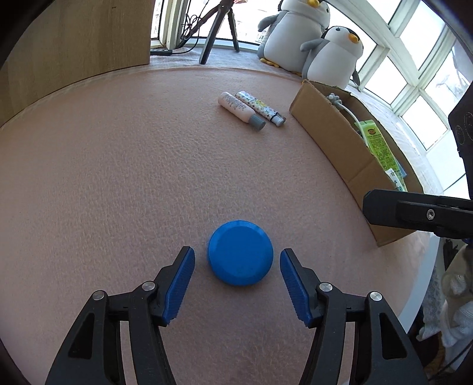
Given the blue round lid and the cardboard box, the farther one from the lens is the cardboard box.
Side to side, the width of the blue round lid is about 49 mm.
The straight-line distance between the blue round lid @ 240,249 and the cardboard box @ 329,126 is 198 mm.
